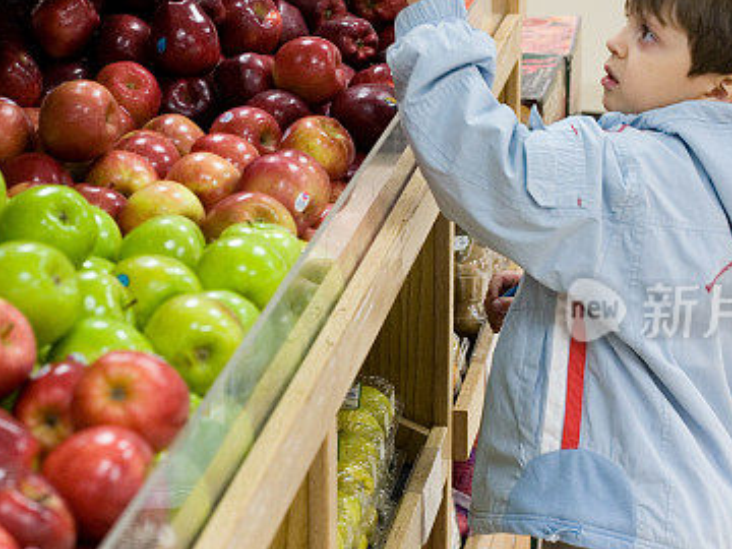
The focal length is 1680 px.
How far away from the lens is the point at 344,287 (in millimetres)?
1901

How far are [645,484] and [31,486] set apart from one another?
1114 millimetres

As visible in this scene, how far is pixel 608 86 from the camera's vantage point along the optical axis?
7.64ft

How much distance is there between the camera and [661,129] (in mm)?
2171

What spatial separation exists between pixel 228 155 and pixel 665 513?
739mm

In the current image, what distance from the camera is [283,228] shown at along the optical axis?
2.00m

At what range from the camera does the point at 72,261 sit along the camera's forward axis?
183cm

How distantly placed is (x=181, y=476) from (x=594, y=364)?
1.00m

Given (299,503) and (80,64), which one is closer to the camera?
(299,503)

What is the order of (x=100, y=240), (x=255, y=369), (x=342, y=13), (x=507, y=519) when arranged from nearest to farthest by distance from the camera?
(x=255, y=369) → (x=100, y=240) → (x=507, y=519) → (x=342, y=13)

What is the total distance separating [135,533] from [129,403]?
0.74 ft

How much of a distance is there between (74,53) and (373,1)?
1.84 ft

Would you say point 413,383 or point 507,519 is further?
point 413,383

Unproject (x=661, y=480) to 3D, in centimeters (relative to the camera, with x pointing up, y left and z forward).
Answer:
(-27, -38, 220)

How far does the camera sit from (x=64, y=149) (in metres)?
2.17

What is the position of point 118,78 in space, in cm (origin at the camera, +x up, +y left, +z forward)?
(28, 35, 237)

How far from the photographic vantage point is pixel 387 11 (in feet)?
9.24

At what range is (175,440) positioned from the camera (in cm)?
134

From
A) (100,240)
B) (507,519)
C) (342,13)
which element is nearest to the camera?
(100,240)

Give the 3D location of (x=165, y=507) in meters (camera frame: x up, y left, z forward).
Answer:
(-0.18, 0.15, 1.28)

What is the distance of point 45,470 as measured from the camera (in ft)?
4.42

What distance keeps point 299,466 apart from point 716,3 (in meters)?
0.93

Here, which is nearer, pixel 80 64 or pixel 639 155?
pixel 639 155
